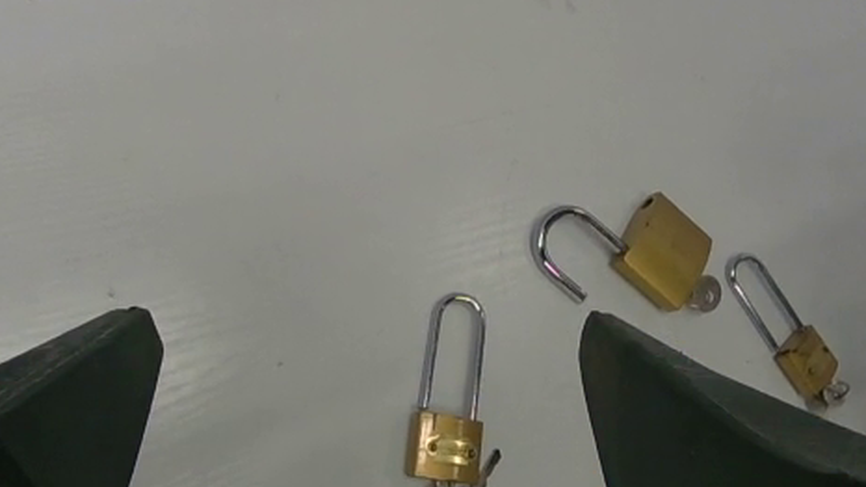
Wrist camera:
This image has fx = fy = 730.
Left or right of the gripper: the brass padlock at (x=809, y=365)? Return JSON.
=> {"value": "right"}
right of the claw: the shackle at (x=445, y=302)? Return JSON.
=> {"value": true}
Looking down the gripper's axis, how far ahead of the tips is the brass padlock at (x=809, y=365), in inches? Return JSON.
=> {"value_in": 4.4}
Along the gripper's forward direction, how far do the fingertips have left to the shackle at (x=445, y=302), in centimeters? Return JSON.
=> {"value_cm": 10.0}
